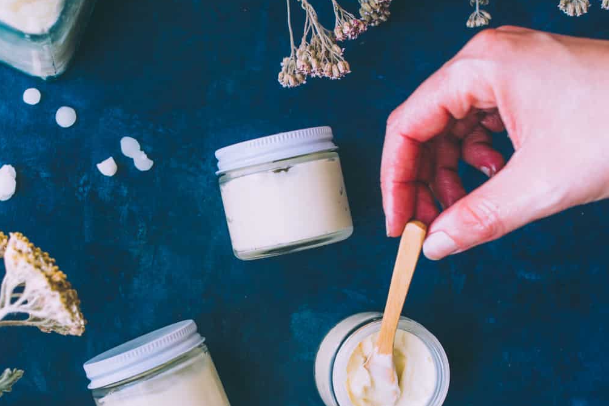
- Distance (the white metal lid at 142,354, the wooden spoon at 393,314): 0.114 m
- estimated 3D distance, the spot at pixel 395,147 to the spot at pixel 518,335: 0.117 m
- range to the white metal lid at 142,354: 0.435 m
- distance camera to the wooden spoon at 393,314: 0.453 m
- the spot at pixel 395,147 depth from viewpoint: 0.461 m
- measured depth of the spot at pixel 41,141: 0.476 m
- the spot at pixel 412,150 depth (from camera): 0.461 m
